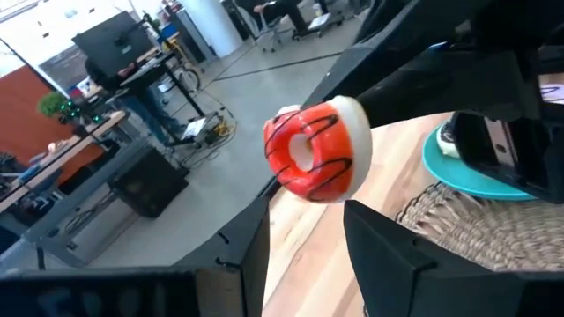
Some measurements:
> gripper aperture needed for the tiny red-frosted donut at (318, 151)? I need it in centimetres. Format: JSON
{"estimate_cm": 4.0}
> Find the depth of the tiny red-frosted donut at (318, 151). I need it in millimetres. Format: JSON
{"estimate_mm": 94}
